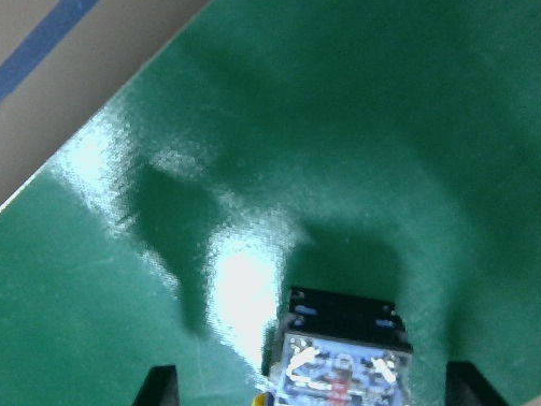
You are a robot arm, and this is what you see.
Query: Depth reading at pixel (224, 288)?
a: 3.5 in
b: 1.2 in
c: 2.1 in
d: 5.9 in
Result: d
Query: Has pixel (69, 361) got more than 8.7 in of space between it and the camera?
a: Yes
b: No
Result: b
Query: From where this photo was taken, how far away is pixel (85, 40)?
a: 43.1 in
b: 13.6 in
c: 24.2 in
d: 7.7 in
Result: d
Query: closer to camera: pixel (94, 274) or pixel (487, 134)?
a: pixel (487, 134)
b: pixel (94, 274)
Result: a
Query: Which one is more distant from the lens: pixel (469, 67) or pixel (58, 13)?
a: pixel (469, 67)
b: pixel (58, 13)
Result: b
Query: Not the pixel distance, the real one: how far is pixel (224, 288) from pixel (69, 361)?
a: 16.2 in
b: 4.5 in
c: 8.5 in
d: 2.4 in
Result: d
